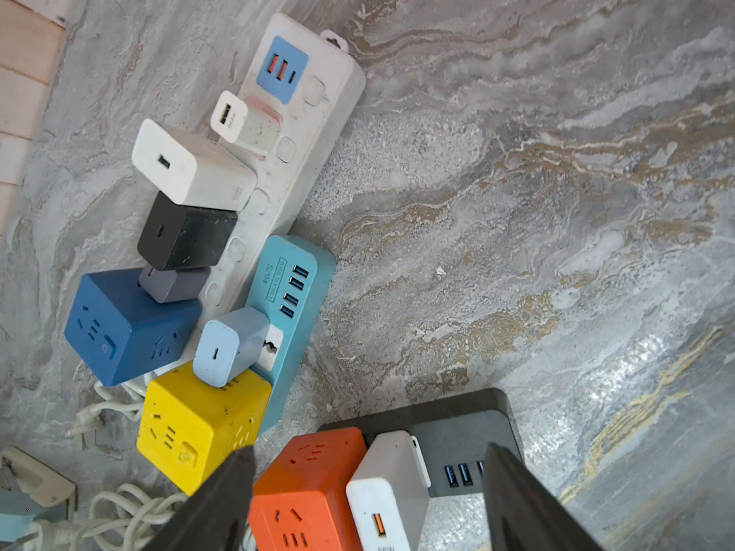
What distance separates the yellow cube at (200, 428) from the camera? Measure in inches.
8.2 in.
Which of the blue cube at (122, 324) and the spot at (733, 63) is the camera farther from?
The blue cube at (122, 324).
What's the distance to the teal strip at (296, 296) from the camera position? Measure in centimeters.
24.9 cm.
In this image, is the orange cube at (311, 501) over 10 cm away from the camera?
Yes.
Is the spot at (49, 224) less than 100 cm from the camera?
Yes.
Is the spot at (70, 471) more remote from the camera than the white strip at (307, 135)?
Yes.
